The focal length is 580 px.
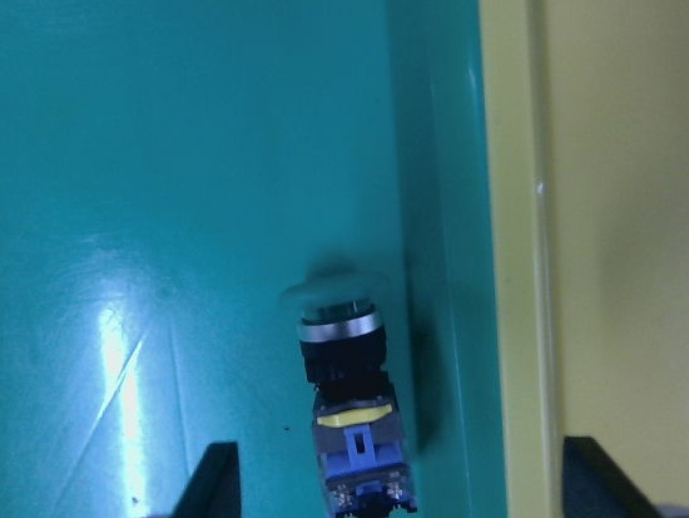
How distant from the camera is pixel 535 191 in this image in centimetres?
20.5

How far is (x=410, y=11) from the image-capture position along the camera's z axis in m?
0.217

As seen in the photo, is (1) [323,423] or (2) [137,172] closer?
(1) [323,423]

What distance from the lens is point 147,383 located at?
0.760 feet

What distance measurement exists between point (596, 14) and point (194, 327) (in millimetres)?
194

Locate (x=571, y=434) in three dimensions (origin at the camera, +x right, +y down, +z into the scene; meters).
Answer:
(0.088, 0.068, 0.226)

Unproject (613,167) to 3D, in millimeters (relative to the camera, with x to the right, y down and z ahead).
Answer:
(102, -35, 218)

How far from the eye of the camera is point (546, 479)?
20.8 cm

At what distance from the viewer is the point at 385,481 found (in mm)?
196

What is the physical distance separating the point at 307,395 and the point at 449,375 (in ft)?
0.183

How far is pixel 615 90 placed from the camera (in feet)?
0.708

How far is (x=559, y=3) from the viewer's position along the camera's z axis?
21.4 centimetres

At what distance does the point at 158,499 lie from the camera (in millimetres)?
235

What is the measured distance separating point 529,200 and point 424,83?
0.198 ft

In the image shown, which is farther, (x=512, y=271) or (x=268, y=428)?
(x=268, y=428)

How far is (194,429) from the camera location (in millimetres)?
232

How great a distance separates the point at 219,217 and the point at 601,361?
15.8cm

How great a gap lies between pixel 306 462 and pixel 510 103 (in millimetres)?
155

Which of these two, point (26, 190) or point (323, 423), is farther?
point (26, 190)

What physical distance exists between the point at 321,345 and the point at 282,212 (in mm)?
57

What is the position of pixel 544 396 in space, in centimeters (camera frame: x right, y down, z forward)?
(7.3, 5.0, 21.3)
